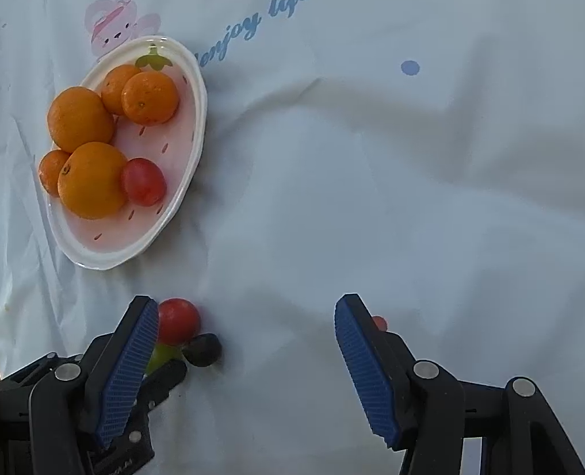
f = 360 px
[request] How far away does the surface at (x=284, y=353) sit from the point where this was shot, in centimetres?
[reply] approximately 18.8 cm
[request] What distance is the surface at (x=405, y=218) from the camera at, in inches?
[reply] approximately 6.7 in
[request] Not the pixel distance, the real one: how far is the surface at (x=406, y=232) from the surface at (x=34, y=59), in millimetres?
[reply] approximately 487 mm
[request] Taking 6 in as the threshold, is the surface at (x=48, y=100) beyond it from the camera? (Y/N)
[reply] Y
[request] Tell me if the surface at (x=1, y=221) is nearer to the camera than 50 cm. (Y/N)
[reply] Y
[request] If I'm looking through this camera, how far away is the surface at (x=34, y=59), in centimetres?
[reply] approximately 33.3 cm
